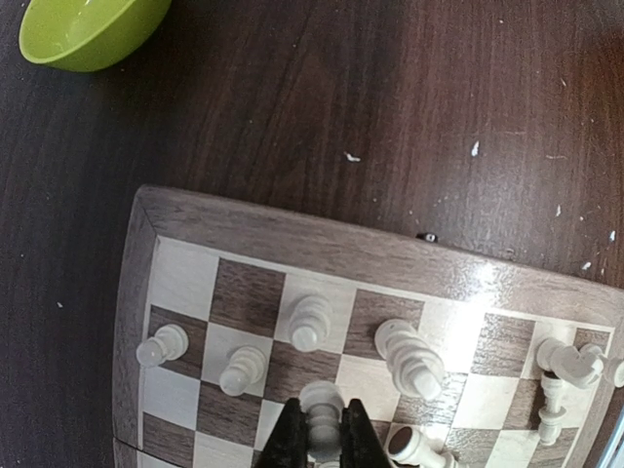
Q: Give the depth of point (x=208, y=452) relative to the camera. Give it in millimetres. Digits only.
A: 138
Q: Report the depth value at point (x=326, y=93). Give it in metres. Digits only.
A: 0.164
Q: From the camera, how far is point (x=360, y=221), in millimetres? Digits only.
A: 162
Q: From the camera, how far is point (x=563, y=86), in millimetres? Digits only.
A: 159
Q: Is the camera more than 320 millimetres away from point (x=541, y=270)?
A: No.
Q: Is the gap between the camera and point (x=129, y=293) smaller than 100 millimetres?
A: No.
